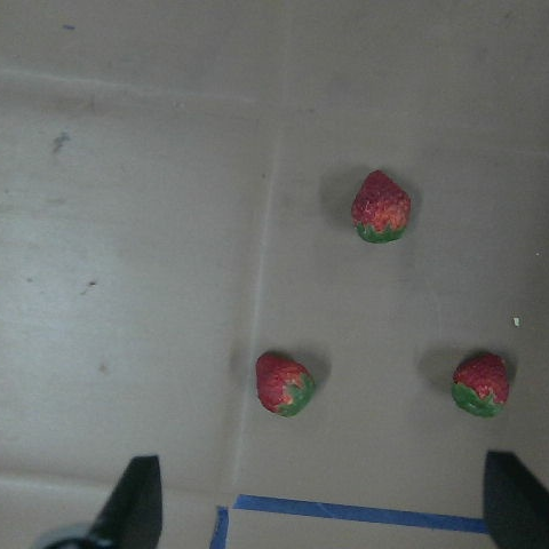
Q: What's the distance between the gripper's fingertips and the strawberry located at x=381, y=208? I need it in inches. A rough figure will do.
A: About 6 inches from the strawberry located at x=381, y=208.
